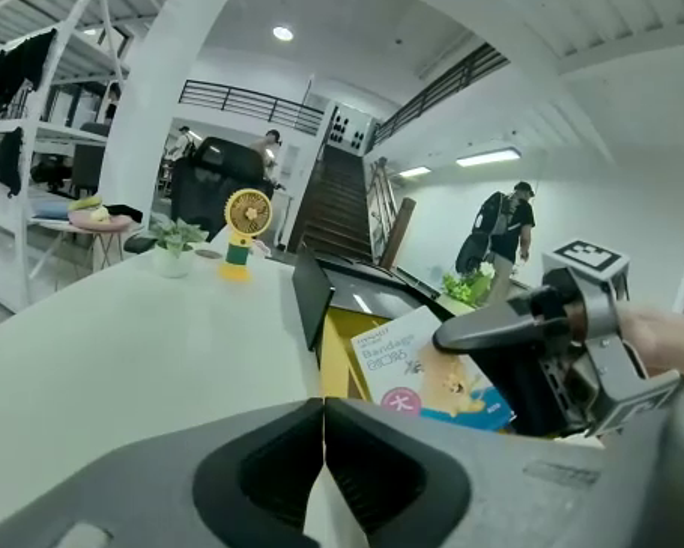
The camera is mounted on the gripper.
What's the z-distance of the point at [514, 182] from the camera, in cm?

277.3 centimetres.

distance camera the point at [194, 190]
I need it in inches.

36.5 inches.

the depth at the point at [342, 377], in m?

0.166 metres.

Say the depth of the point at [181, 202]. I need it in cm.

90.0 centimetres.

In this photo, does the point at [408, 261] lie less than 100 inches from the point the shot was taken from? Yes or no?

No.

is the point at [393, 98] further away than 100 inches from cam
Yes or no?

Yes.

